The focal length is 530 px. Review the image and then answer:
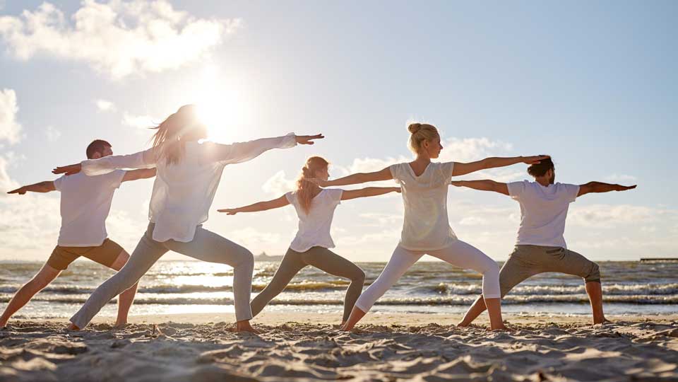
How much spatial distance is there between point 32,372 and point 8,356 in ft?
1.73

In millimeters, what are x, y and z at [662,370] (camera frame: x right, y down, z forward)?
(1860, 1028, 3021)

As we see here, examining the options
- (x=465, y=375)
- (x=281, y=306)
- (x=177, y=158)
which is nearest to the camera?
(x=465, y=375)

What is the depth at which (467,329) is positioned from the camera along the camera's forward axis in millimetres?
5590

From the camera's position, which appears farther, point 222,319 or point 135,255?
point 222,319

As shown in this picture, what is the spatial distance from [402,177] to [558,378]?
97.6 inches

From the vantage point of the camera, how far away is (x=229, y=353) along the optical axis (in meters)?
3.42

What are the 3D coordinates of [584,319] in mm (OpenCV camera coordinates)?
(4322, 2257, 9266)

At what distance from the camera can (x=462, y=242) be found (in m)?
5.12

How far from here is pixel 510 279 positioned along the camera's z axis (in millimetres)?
5648

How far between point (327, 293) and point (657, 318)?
435 inches

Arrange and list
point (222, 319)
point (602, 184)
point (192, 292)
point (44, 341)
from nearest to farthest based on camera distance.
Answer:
point (44, 341) → point (602, 184) → point (222, 319) → point (192, 292)

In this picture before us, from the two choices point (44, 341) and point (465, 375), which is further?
point (44, 341)

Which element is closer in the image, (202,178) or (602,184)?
(202,178)

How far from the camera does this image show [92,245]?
5465 mm

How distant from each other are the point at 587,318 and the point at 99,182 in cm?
837

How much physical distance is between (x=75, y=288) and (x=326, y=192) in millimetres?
17050

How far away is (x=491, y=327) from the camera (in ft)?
17.3

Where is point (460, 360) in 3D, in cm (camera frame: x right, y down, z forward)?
(76, 106, 329)

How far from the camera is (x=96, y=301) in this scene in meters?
4.65

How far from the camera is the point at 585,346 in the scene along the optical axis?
13.0 feet

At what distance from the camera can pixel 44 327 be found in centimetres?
536

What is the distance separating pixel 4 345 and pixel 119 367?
1.47 meters
